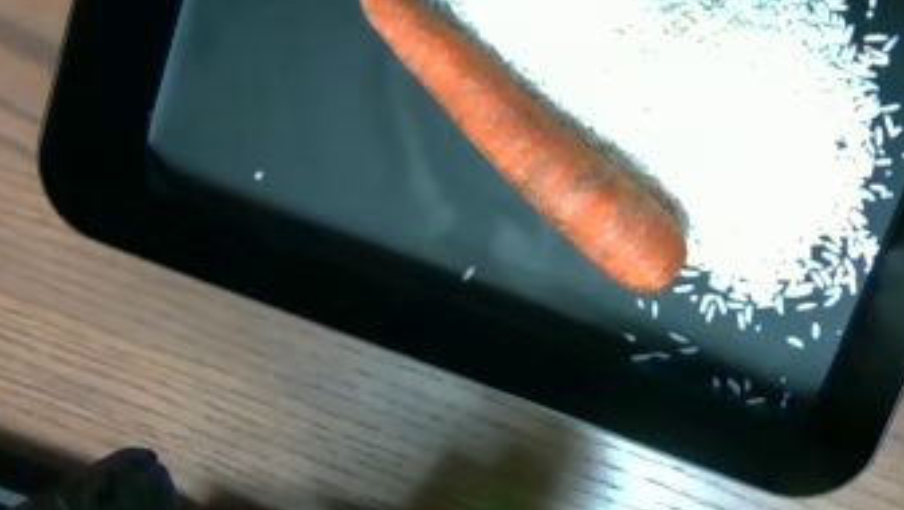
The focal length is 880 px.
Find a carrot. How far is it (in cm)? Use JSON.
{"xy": [602, 208], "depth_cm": 26.7}
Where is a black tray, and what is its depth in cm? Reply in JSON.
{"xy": [154, 186], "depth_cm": 30.4}
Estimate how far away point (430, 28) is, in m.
0.277
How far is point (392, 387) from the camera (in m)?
0.308
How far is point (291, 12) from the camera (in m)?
0.292
